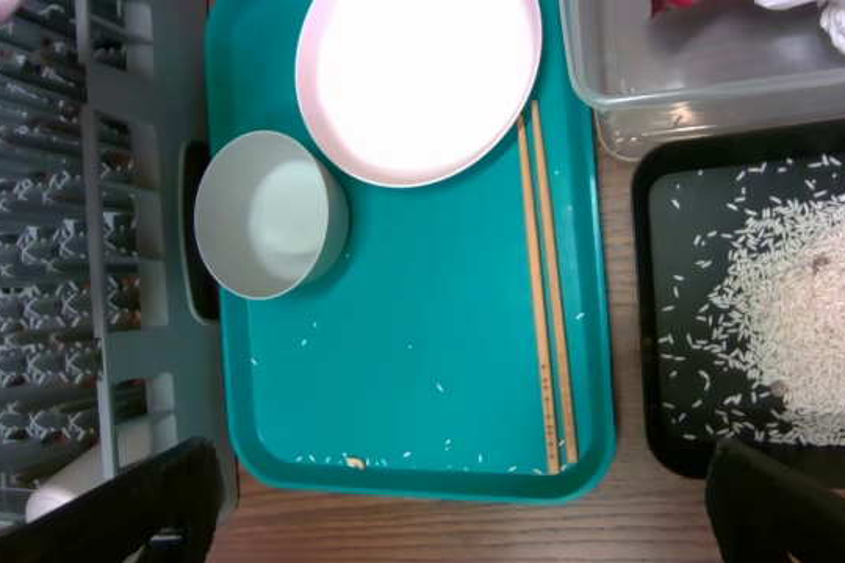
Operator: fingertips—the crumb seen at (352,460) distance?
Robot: about 320 millimeters
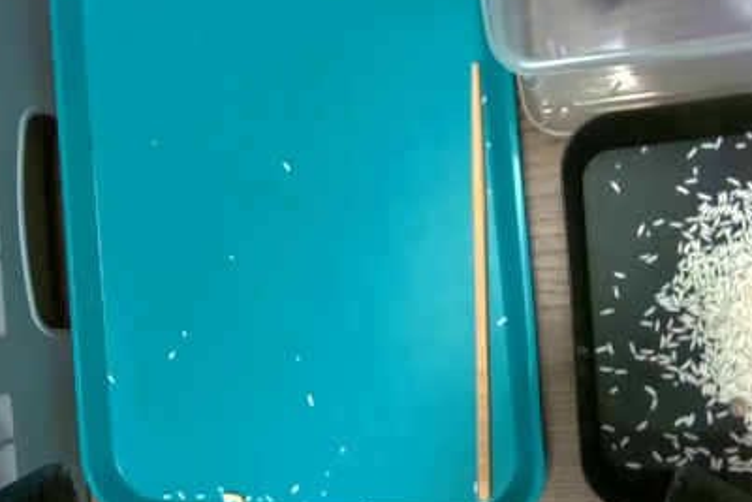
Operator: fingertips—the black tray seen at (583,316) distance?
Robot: about 251 millimeters
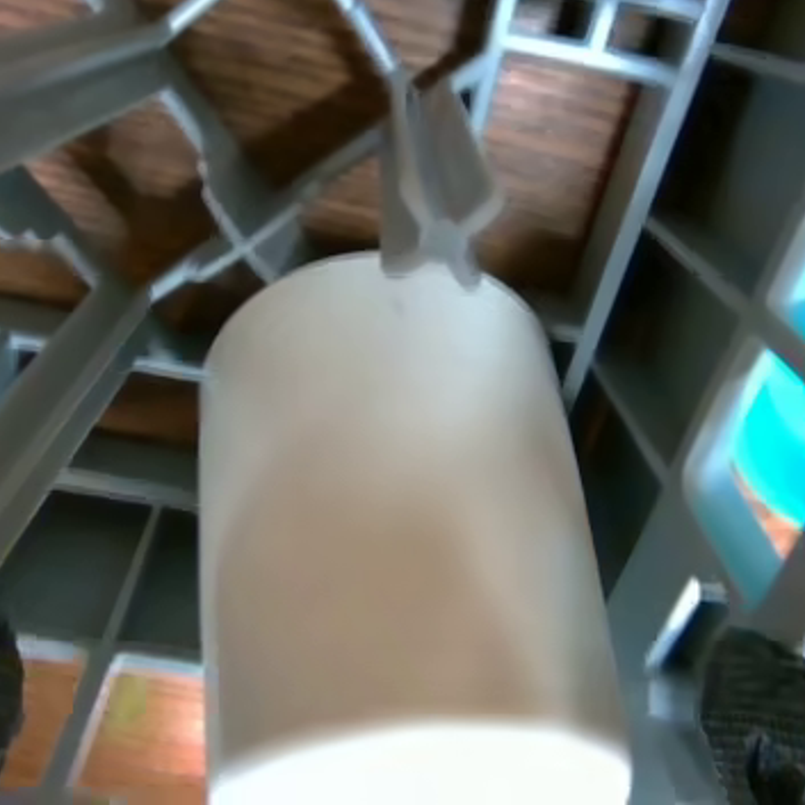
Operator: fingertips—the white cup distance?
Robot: about 20 millimeters
